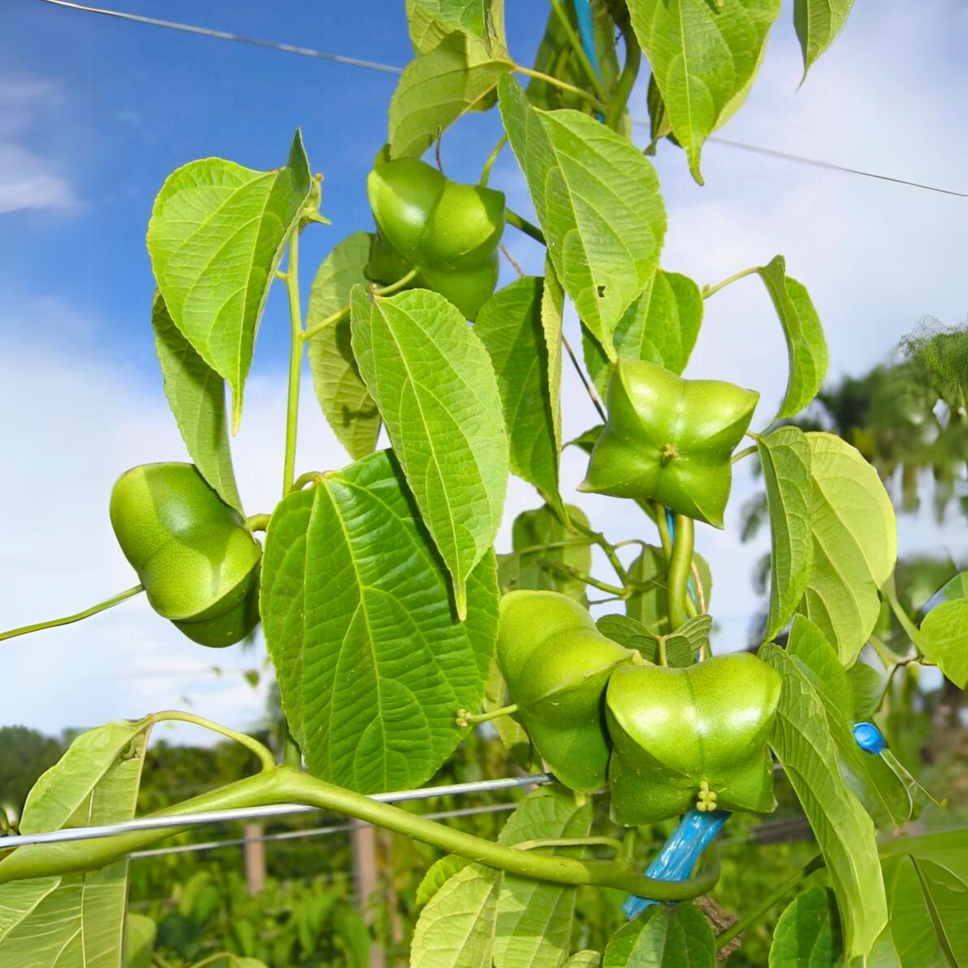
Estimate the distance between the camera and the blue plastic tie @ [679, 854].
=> Approx. 40 centimeters.
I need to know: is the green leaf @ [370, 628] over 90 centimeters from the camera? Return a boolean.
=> False
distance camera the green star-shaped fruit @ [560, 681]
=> Approx. 38 centimeters.
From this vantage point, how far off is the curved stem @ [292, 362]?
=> Approx. 39 centimeters.
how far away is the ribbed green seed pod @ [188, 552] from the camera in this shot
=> Approx. 38 centimeters.
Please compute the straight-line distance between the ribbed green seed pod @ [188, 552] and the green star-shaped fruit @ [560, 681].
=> Approx. 10 centimeters.
